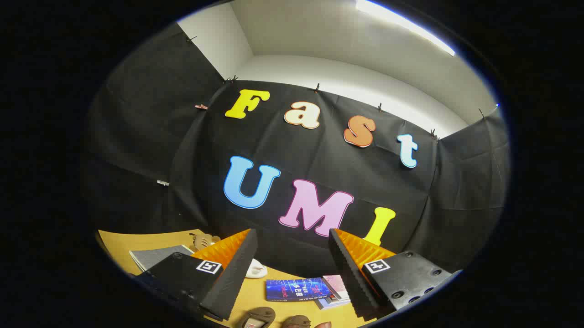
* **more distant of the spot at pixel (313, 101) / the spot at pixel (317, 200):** The spot at pixel (313, 101)
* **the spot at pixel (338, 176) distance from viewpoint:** 83 centimeters
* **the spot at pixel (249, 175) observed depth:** 87 centimeters
